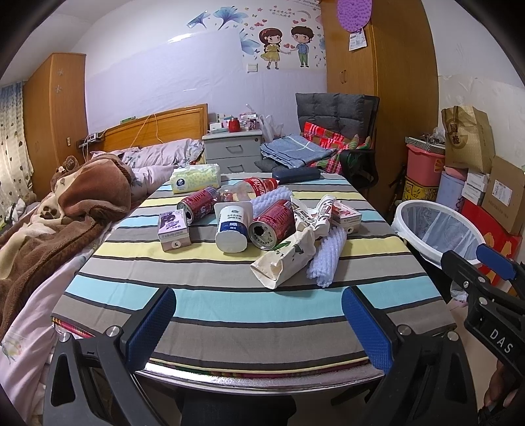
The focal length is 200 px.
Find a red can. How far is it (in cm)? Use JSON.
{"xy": [274, 225], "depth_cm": 27.8}
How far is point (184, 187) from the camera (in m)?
0.506
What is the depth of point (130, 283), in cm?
23.7
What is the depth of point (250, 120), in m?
1.335
